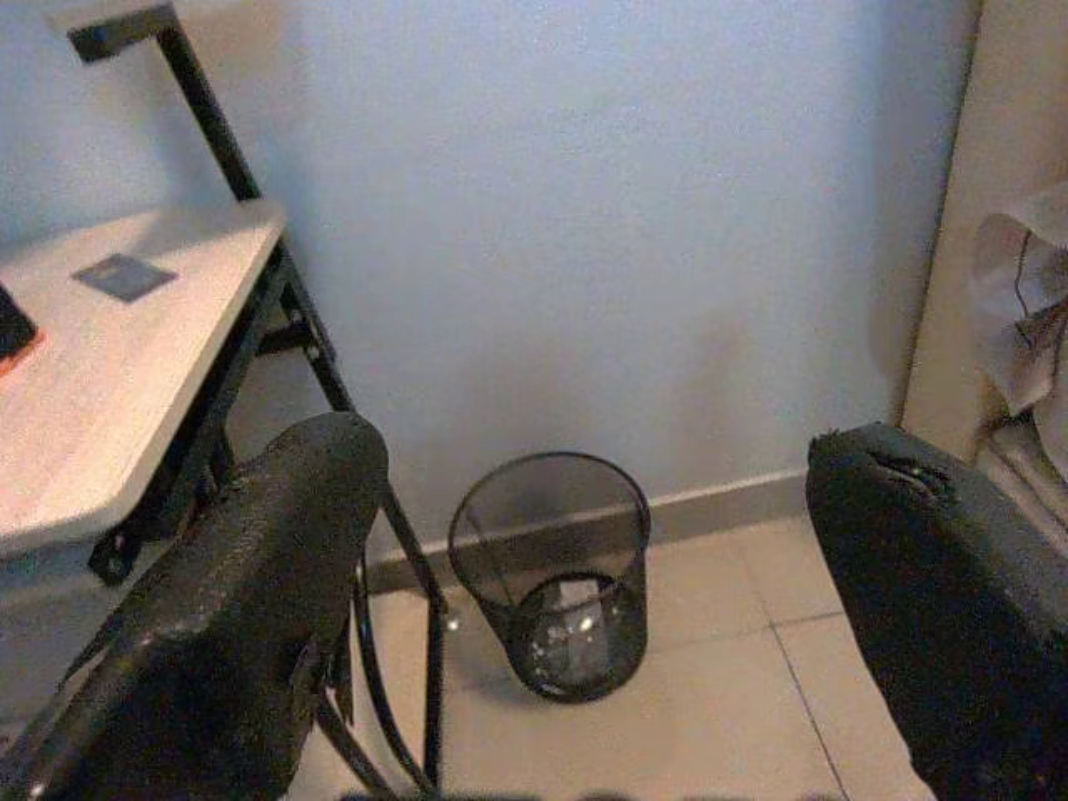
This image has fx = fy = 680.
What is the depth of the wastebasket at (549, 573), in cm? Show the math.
True span ~ 33.3 cm
Opposite edges: (549, 453), (549, 698)
Span in pixels = 698 - 453 = 245 px
Distance = focal length * true span / span in pixels = 680 * 33.3 / 245 = 92.4 cm
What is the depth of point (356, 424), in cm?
9.6
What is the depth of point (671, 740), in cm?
86.8
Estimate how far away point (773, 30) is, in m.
0.67
